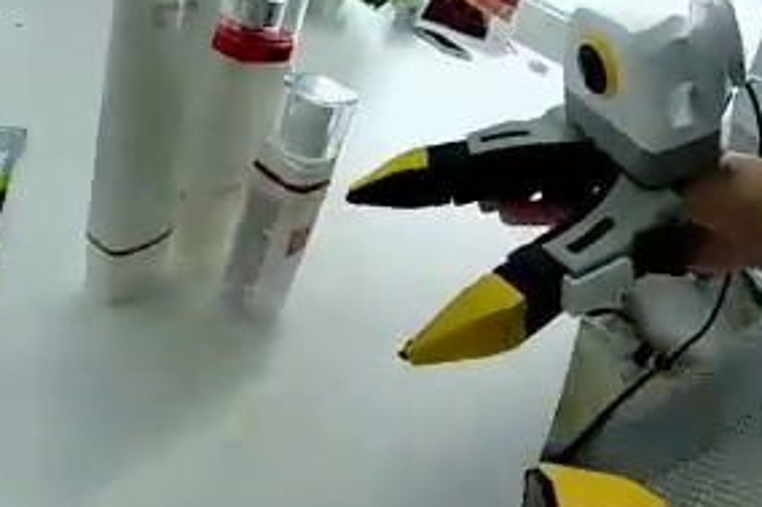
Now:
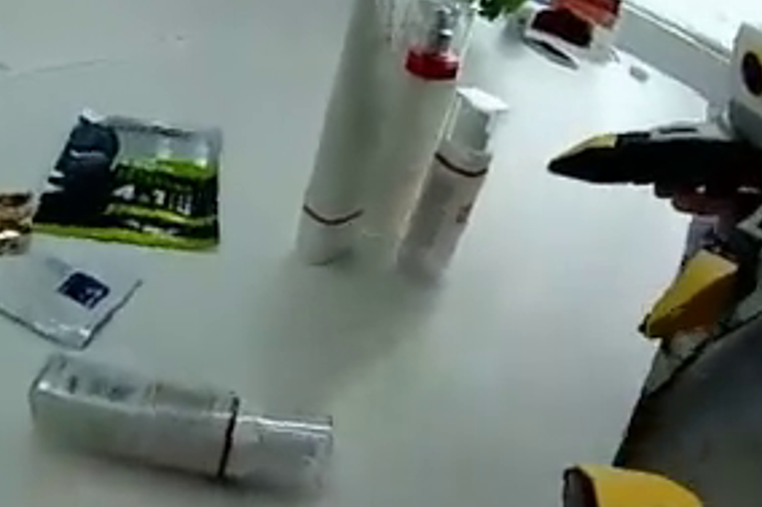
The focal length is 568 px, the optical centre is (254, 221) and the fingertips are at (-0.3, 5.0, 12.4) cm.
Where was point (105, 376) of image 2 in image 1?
out of view
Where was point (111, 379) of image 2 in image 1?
out of view
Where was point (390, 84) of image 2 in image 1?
[189, 70]
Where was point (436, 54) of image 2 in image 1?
[259, 30]
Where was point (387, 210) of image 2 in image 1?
[201, 235]
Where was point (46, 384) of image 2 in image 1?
out of view
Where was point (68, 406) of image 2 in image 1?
out of view
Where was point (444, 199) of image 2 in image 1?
[269, 222]
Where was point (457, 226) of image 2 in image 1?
[289, 257]
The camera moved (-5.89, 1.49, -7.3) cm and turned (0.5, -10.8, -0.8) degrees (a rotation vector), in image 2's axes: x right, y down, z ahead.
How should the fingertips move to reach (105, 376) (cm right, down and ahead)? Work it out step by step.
Match in image 1: out of view, so can't triangulate
Depth ≈ 22.0 cm
Right of the camera ≈ -6.0 cm
Down from the camera ≈ 6.3 cm
Offset = (right, down, depth) - fingertips = (-6.0, 6.3, 22.0) - (-0.3, 5.0, 12.4) = (-5.7, 1.3, 9.6) cm
If I closed now, would that point be between the fingertips? no
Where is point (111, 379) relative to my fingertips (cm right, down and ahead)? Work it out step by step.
Match in image 1: out of view, so can't triangulate
Depth ≈ 22.0 cm
Right of the camera ≈ -5.8 cm
Down from the camera ≈ 6.4 cm
Offset = (right, down, depth) - fingertips = (-5.8, 6.4, 22.0) - (-0.3, 5.0, 12.4) = (-5.5, 1.4, 9.6) cm
If I closed now, would that point be between the fingertips? no
